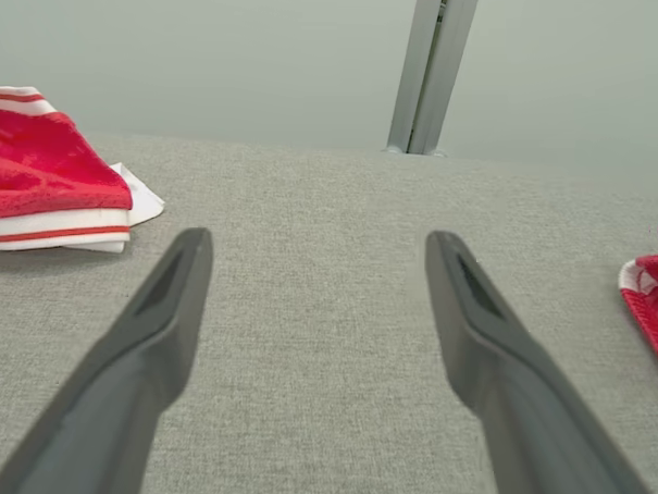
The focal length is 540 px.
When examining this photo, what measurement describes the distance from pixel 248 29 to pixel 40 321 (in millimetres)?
526

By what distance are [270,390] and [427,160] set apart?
290 millimetres

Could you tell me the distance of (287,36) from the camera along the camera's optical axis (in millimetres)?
678

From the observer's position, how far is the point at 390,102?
2.448 ft

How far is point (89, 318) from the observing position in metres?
0.253

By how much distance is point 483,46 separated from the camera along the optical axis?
2.338ft

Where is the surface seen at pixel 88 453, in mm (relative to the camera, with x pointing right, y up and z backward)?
(-28, -24, -62)

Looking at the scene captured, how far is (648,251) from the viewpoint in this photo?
14.68 inches

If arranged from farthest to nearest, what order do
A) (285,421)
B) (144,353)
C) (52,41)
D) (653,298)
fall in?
(52,41) → (653,298) → (285,421) → (144,353)

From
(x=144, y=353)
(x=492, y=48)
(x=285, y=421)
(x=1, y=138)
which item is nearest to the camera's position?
(x=144, y=353)

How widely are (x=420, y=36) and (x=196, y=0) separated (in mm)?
294

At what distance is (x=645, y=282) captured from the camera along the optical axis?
31.0cm

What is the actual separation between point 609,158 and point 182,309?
0.886 meters

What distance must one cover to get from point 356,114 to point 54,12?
414 mm

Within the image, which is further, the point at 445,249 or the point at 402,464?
the point at 402,464

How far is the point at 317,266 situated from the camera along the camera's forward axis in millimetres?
308

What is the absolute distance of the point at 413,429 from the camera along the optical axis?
0.231 m

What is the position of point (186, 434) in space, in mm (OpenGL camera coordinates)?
(-57, -75, -214)

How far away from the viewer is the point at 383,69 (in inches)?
28.19

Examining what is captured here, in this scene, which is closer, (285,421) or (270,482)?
(270,482)

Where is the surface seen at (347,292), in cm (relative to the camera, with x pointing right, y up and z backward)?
(1.0, -2.4, -29.2)

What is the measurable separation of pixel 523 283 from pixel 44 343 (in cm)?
25.9

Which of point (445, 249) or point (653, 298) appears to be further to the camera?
point (653, 298)
